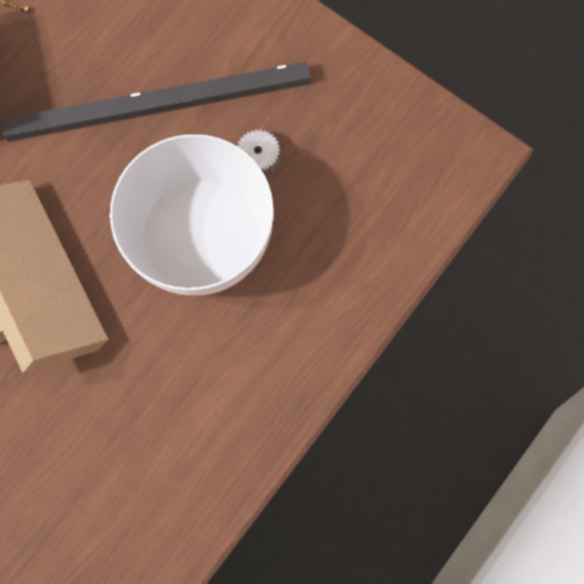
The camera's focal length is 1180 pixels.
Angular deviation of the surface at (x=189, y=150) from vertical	9°
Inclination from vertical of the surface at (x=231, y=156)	8°
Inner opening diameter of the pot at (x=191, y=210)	0.135 metres
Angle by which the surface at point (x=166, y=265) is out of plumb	90°
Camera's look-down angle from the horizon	76°
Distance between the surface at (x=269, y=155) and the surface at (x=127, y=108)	0.139 metres
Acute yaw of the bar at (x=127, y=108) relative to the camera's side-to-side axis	11°
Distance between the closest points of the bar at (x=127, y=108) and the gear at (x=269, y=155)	0.041 metres
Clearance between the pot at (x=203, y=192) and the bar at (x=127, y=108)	0.062 metres
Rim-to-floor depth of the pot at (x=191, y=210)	0.068 metres
